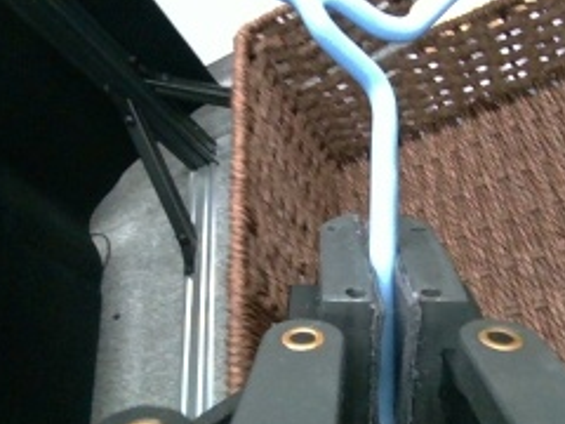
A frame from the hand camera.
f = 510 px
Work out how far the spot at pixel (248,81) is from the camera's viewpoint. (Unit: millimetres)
246
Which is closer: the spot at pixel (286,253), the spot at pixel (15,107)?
spot at pixel (286,253)
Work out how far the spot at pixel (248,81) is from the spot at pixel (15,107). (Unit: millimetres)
964
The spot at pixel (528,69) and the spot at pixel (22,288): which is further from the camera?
spot at pixel (22,288)
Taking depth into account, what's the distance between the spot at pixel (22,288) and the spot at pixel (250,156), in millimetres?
895
